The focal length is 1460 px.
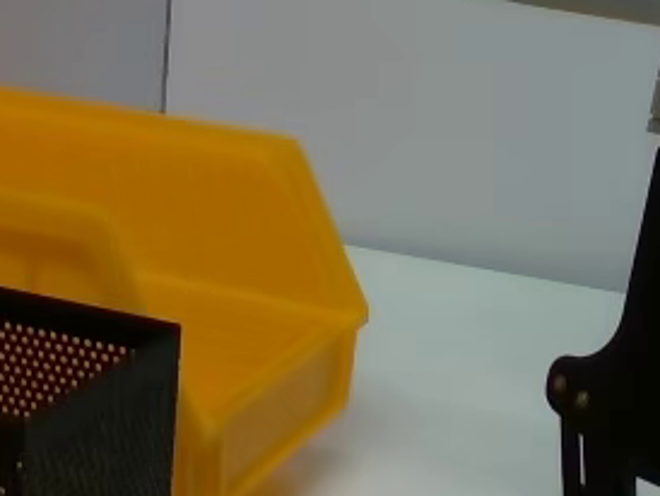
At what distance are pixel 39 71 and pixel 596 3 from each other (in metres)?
0.438

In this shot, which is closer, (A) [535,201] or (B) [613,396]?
(B) [613,396]

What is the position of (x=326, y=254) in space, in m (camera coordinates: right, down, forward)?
(-0.001, 0.002, 0.535)

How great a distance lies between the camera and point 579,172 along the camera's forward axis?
82.3 cm

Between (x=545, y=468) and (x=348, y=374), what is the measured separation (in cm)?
9.3

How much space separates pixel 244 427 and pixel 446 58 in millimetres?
415

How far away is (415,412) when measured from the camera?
24.05 inches

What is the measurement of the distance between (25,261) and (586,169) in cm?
45.9

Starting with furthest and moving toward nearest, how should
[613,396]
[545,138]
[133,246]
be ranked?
[545,138] → [133,246] → [613,396]

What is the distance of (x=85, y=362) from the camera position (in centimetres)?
36.9

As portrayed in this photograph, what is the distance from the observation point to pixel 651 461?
0.394 metres

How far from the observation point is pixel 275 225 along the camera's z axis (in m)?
0.539

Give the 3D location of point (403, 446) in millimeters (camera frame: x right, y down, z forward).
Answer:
(29, 79, 576)

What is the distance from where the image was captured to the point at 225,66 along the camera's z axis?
860 millimetres

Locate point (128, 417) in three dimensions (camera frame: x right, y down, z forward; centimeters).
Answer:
(-4.6, 3.9, 33.7)

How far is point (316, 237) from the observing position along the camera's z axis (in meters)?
0.535

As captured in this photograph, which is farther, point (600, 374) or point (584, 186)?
point (584, 186)

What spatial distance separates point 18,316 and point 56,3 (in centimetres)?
39.5

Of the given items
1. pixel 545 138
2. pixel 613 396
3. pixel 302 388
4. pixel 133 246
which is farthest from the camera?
pixel 545 138

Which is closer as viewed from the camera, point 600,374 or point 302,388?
point 600,374

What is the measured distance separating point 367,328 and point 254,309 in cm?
17.6

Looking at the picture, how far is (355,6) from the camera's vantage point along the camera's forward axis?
83.2 cm

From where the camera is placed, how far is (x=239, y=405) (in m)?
0.448
